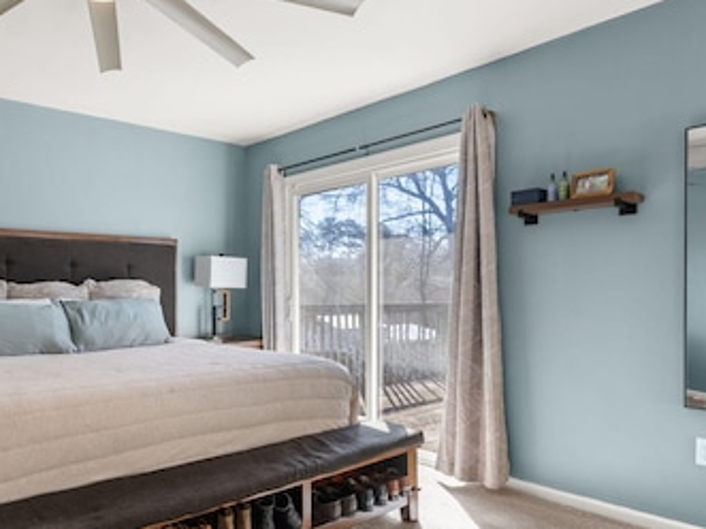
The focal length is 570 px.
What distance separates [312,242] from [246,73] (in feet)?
5.40

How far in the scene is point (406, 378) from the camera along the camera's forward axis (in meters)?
4.17

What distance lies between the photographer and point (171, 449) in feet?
7.06

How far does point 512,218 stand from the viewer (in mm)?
3475

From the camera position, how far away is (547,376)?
10.8ft

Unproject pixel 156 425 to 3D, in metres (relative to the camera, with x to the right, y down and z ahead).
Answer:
(-0.77, 0.63, 2.11)

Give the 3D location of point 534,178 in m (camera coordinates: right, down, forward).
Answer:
(0.98, -0.47, 3.39)

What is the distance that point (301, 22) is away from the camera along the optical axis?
2962 mm

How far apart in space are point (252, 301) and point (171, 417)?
3051 millimetres

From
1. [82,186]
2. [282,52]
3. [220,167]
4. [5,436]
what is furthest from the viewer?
[220,167]

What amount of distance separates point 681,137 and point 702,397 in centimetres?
120

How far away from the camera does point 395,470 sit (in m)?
2.81

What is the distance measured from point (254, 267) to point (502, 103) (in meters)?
2.59

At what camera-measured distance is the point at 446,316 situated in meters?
3.87

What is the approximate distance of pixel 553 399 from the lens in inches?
128

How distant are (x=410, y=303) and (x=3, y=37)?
2.95m

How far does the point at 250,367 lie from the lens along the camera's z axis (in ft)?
8.42

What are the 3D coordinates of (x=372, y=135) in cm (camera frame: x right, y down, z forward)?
(11, -92, 427)

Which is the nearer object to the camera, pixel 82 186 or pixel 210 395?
pixel 210 395

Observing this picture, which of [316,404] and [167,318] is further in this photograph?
[167,318]

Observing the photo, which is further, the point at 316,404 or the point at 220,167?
the point at 220,167

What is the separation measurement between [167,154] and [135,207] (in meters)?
0.55

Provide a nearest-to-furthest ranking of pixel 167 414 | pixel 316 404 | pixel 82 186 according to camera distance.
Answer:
pixel 167 414 → pixel 316 404 → pixel 82 186
